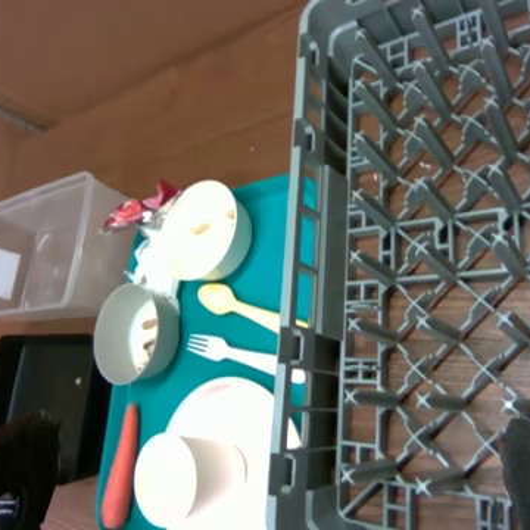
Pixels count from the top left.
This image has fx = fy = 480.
how far to the plate at pixel <223, 412> from the fingertips
Tell me briefly.
Distance from the claw tips to the plate at pixel <223, 412> is estimated at 43 centimeters.
From the fingertips, how far forward (along the gripper axis) is the grey rack at pixel <524, 171>? Tell me briefly.
The approach-axis offset between the TCP and the grey rack at pixel <524, 171> is 32 centimeters.
